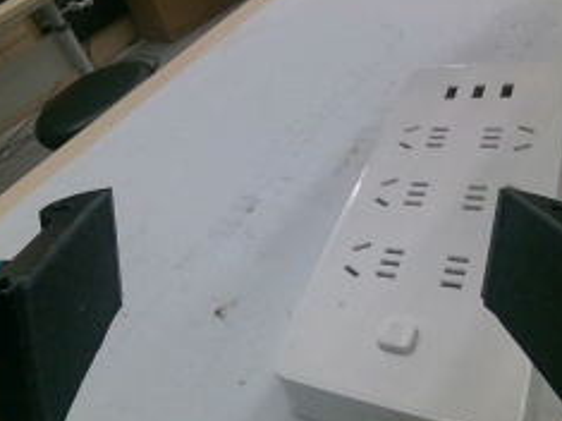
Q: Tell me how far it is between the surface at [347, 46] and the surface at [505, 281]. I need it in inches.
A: 14.5 inches
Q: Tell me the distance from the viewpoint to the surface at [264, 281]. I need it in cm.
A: 26.9 centimeters
